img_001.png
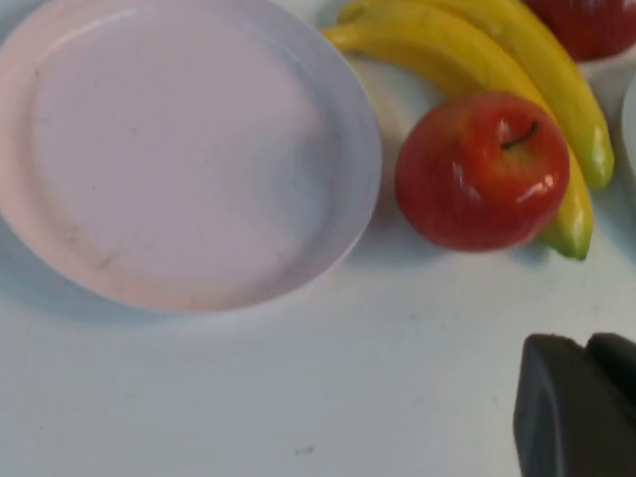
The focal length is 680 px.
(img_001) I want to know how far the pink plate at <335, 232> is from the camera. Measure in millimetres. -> 332
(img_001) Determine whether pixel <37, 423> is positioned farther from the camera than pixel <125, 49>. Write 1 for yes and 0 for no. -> 0
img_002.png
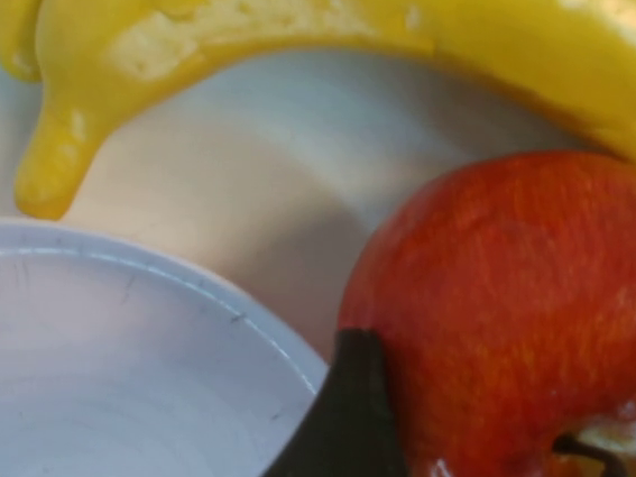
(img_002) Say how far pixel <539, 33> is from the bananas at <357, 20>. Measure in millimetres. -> 32
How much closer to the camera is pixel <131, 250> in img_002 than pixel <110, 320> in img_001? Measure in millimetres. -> 127
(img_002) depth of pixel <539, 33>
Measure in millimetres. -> 121
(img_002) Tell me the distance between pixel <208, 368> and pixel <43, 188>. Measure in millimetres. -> 63
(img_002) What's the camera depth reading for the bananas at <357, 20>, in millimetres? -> 125
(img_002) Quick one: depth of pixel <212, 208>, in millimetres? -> 170
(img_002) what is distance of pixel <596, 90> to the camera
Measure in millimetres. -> 126
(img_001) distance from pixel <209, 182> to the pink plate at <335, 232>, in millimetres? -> 65
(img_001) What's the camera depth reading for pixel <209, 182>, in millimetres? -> 329
